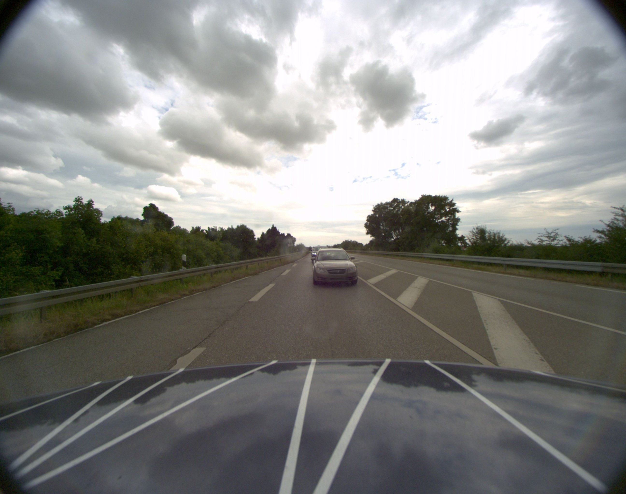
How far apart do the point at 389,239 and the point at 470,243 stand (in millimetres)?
21334

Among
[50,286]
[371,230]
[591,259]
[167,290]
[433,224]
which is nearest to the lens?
[167,290]

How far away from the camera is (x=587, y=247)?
9.25 meters

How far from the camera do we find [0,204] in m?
11.4

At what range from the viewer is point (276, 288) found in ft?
29.3

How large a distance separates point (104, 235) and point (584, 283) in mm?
25421

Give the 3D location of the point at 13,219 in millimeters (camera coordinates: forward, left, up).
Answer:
(11946, 16322, 1647)

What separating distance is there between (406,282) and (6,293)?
57.2 feet

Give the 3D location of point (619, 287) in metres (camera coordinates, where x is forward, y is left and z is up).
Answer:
(6.87, -9.53, -1.20)

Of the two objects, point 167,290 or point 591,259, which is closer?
point 167,290

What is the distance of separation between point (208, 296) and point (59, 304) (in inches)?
142

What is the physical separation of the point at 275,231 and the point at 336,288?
45.4 meters

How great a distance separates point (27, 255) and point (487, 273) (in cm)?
2380

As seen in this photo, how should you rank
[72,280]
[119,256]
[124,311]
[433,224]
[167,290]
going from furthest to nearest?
[433,224]
[119,256]
[72,280]
[167,290]
[124,311]

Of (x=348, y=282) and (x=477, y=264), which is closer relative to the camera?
(x=348, y=282)

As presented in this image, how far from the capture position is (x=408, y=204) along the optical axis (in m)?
33.0

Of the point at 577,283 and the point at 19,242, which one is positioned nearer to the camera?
the point at 577,283

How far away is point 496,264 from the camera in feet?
38.2

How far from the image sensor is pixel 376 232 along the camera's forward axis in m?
39.2

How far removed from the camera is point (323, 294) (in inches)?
297

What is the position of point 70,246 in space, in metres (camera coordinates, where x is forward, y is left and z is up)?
(13.94, 15.46, 0.22)

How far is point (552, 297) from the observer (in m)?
6.38

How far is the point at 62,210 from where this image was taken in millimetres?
13712
